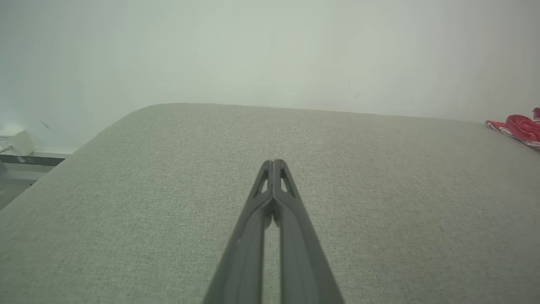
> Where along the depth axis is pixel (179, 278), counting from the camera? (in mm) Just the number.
167
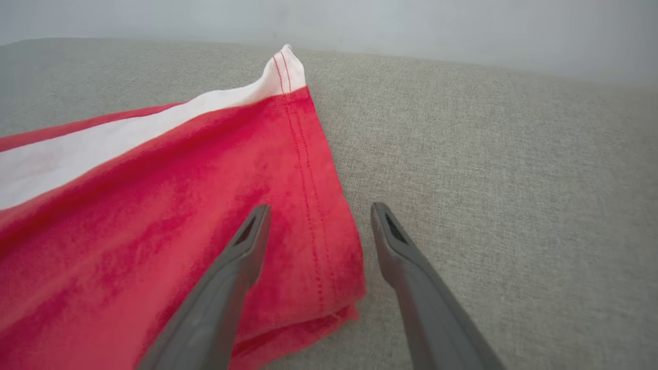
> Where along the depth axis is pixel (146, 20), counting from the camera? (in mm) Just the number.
403
